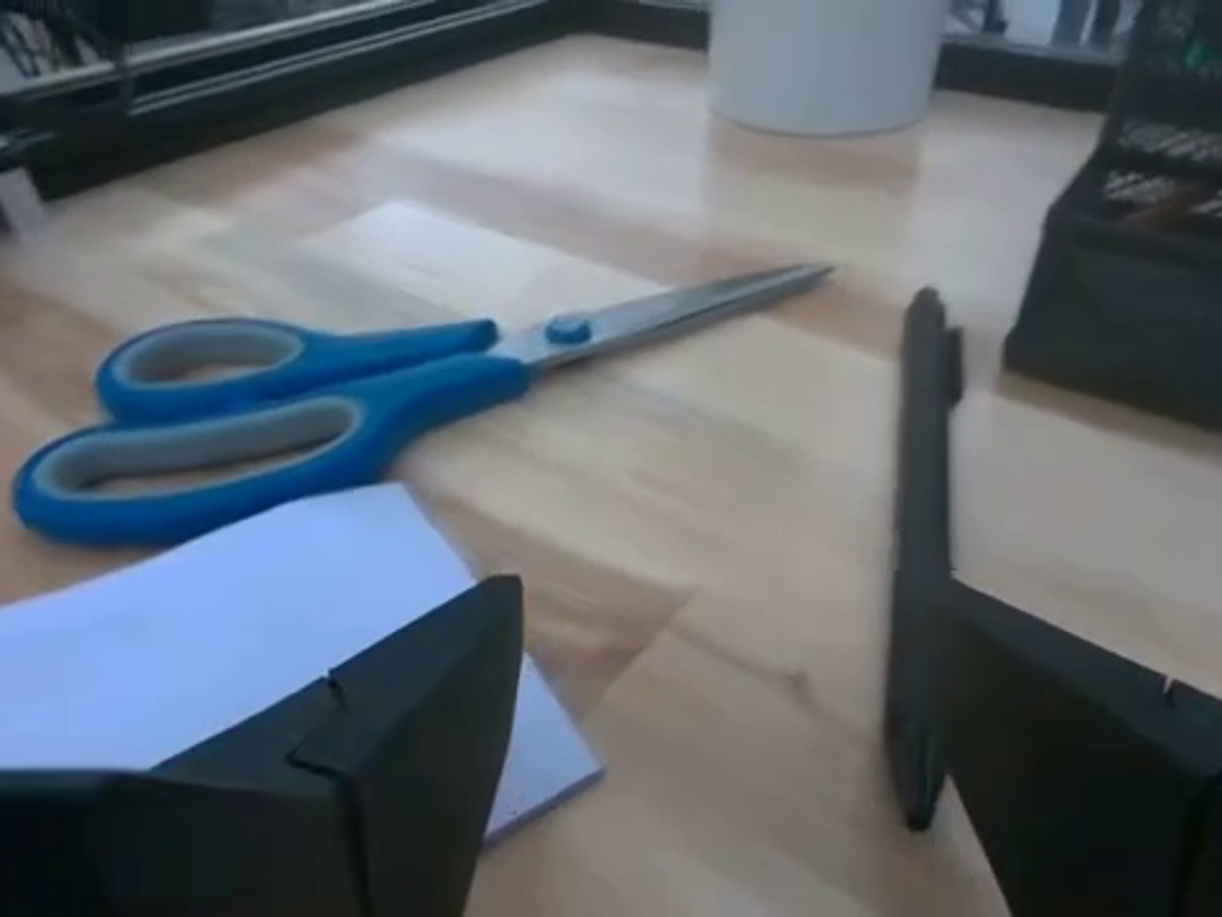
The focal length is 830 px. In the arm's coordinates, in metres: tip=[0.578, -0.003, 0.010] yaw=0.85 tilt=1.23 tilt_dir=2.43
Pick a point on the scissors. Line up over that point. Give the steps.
Scissors: at (337, 396)
Spot straight below the gripper: (713, 712)
Gap right in the image ≈ -0.077 m
Gap up in the image ≈ 0.072 m
Image right, in the arm's axes = (cos(yaw), sin(yaw)) = (cos(0.85), sin(0.85)) = (0.660, 0.751)
Image up, in the arm's axes = (-sin(yaw), cos(yaw)) = (-0.751, 0.660)
Move = gap right × image right + gap up × image up = -0.077 × (0.660, 0.751) + 0.072 × (-0.751, 0.660) = (-0.105, -0.010) m
New position = tip + move = (0.578, -0.003) + (-0.105, -0.010) = (0.473, -0.013) m
Distance to move = √((-0.105)² + (-0.010)²) = 0.105 m
Lined up before moving (within 0.02 m)? 0.105 ≥ 0.02, so no
